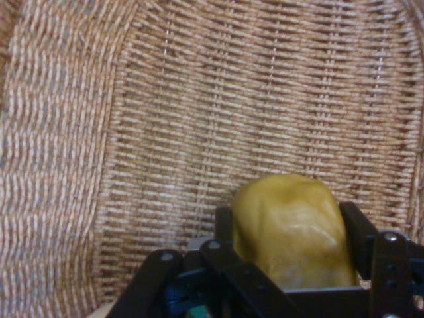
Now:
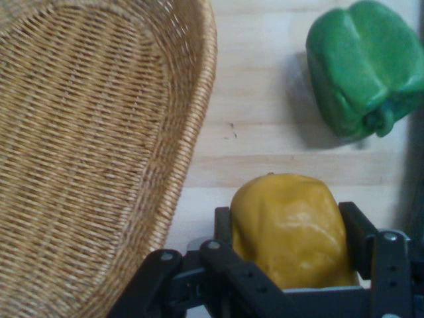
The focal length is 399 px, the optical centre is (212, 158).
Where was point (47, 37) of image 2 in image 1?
[222, 3]
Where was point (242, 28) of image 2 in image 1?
out of view
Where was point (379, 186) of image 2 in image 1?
out of view
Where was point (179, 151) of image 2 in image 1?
out of view
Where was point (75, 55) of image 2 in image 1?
[271, 27]
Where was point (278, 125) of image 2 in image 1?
out of view
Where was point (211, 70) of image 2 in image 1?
out of view
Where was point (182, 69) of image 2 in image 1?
out of view
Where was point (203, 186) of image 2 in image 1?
out of view
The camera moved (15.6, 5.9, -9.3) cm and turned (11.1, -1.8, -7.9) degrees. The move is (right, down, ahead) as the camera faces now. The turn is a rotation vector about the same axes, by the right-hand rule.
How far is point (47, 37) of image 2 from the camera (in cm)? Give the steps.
In image 1: (222, 3)
Lens distortion: small
Without the rotation = (222, 3) rotated by (-11.1, 1.8, 7.9) degrees = (249, 90)
Parallax in x = 249 − 47 = 202 px
Pixels from centre = 249 − 212 = 37 px
Depth = (focal length × move right − pixels from centre × move ahead) / parallax = (399 × 15.6 − 37 × (-9.3)) / 202 = (6224.4 − (-344.1)) / 202 = 6568.5 / 202 = 32.5 cm
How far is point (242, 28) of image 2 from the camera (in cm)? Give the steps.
In image 1: out of view, so can't triangulate
Depth ≈ 31.9 cm
